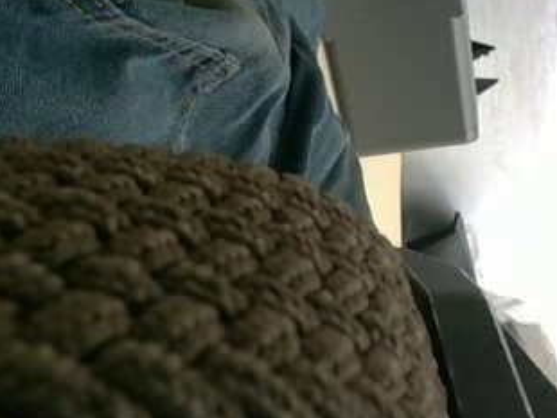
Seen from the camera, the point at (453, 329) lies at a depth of 68 mm.
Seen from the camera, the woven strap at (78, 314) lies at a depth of 53 mm.
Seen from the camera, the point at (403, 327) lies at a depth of 62 mm.
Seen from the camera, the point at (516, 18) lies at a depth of 767 mm.
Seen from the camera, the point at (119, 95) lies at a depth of 210 mm.
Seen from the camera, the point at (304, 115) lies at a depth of 396 mm.
